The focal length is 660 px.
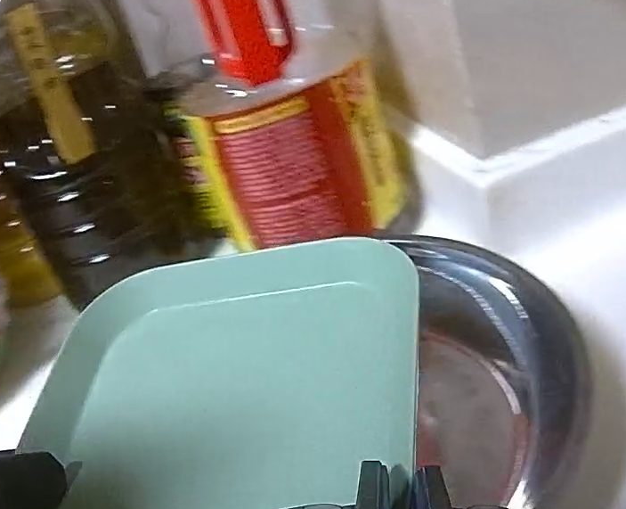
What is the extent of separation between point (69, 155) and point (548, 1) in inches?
11.50

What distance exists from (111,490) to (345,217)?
22.2 centimetres

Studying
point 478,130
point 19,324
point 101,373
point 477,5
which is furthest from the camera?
point 19,324

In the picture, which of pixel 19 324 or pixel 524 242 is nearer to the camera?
pixel 524 242

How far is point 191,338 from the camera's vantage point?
0.225 metres

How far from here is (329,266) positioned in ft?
0.728

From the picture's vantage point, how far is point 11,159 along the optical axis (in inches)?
15.96

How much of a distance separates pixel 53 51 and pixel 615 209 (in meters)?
0.347

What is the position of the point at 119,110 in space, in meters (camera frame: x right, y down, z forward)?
(-0.126, -0.094, 0.415)

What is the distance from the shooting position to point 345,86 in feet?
1.150

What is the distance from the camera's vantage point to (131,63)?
0.461 metres

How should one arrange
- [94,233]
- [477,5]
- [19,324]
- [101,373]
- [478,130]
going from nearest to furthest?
[101,373]
[477,5]
[478,130]
[94,233]
[19,324]

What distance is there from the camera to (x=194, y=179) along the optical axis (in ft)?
1.542

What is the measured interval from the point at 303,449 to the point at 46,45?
30.2 cm

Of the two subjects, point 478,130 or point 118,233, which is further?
point 118,233

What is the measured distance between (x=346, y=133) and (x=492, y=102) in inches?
3.13

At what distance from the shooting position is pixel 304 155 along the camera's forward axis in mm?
353

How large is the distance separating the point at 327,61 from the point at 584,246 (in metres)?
0.174

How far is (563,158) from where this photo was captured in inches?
13.43

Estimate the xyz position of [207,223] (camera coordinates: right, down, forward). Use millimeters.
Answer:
(-78, -23, 490)

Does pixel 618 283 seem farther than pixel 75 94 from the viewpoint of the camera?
No

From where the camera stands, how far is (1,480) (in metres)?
0.185

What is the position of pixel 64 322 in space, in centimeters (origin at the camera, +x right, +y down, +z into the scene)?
(-18.7, 4.7, 47.7)
